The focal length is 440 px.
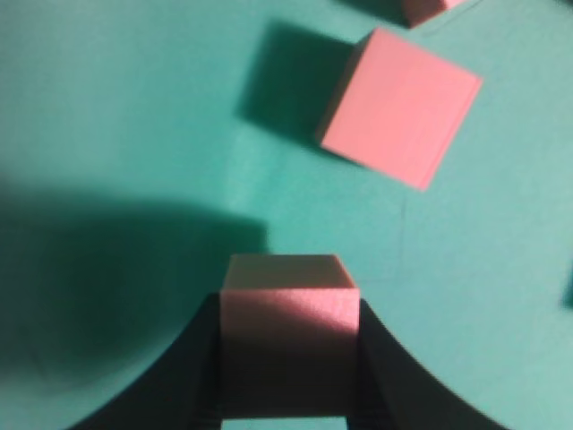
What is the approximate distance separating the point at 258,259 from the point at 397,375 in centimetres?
4.9

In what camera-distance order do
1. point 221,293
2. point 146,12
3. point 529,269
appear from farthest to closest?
point 529,269, point 146,12, point 221,293

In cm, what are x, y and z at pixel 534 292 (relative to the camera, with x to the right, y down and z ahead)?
(8.6, 3.3, 15.5)

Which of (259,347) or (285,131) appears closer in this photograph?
(259,347)

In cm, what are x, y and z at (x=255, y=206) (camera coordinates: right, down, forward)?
(-1.1, 0.3, 14.5)

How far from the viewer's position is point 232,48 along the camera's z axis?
0.441 feet

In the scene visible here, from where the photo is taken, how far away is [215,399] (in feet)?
0.259

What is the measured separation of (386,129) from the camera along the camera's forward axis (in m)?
0.110

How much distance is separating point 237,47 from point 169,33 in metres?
0.021

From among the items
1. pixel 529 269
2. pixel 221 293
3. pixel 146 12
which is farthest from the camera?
pixel 529 269

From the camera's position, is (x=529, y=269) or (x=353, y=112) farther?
(x=529, y=269)

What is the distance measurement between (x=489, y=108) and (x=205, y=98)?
3.56 inches

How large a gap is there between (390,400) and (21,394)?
0.141 m

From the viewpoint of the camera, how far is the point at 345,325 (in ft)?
0.318

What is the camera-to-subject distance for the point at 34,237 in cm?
14.3

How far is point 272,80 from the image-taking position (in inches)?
5.36

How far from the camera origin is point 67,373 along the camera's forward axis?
0.499 ft

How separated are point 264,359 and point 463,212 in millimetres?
89

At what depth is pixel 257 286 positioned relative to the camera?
0.096m

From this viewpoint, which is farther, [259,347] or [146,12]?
[146,12]

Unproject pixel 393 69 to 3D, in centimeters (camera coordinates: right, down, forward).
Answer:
(2.5, -3.1, 10.7)

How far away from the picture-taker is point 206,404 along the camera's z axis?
7.1 centimetres
